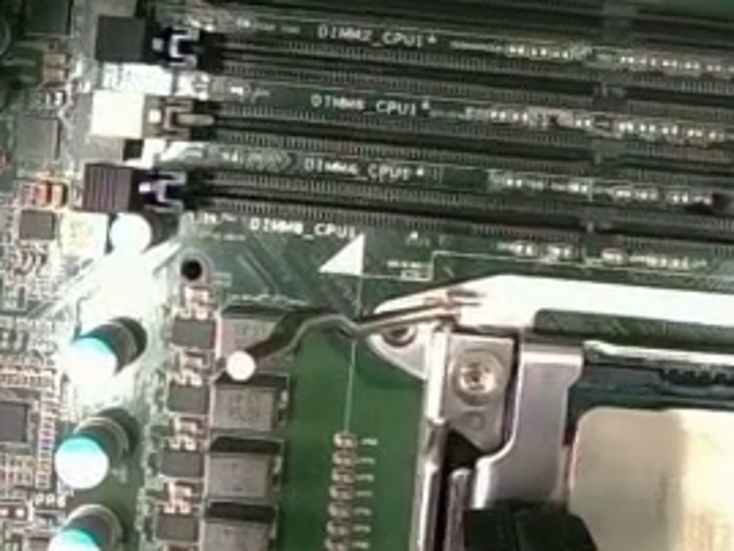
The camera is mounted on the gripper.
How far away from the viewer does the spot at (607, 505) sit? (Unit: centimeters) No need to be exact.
16 centimeters
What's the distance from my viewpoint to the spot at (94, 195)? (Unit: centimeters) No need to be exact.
15 centimeters
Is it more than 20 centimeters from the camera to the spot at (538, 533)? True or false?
false
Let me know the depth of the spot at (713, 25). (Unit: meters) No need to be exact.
0.16 meters
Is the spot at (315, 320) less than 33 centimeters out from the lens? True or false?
true
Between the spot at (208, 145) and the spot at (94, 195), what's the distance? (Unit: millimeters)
20 millimeters
